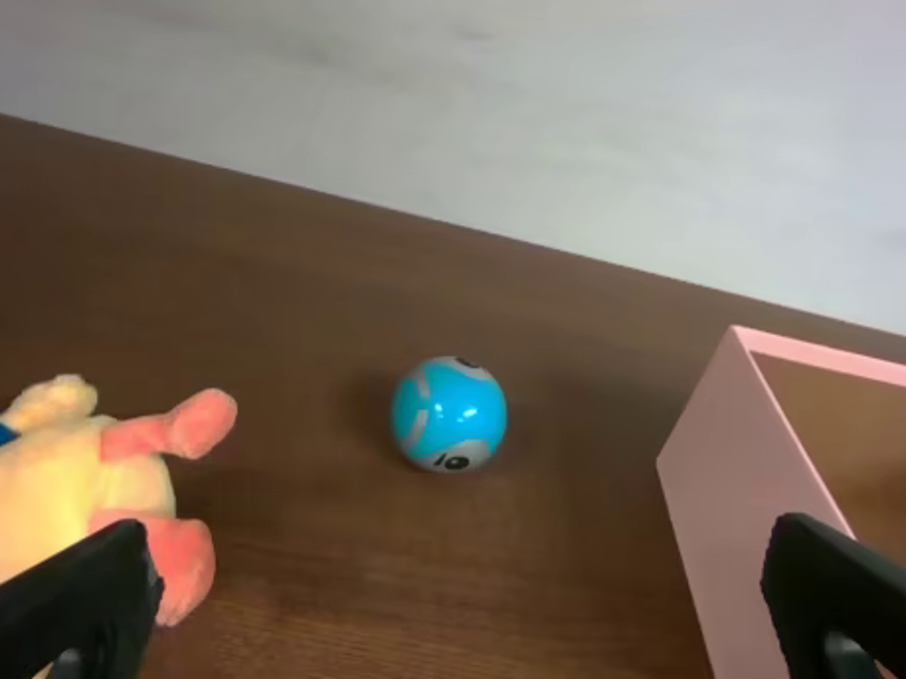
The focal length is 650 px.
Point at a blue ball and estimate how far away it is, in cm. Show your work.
Position in the image: (450, 410)
Endpoints: (449, 357), (449, 472)
Size in pixels = 472 - 357 = 115 px
Real size ~ 5.7 cm
Depth = focal length * real size / size in pixels = 650 * 5.7 / 115 = 32.2 cm
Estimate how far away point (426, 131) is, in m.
0.58
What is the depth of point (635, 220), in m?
0.61
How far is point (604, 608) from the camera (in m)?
0.29
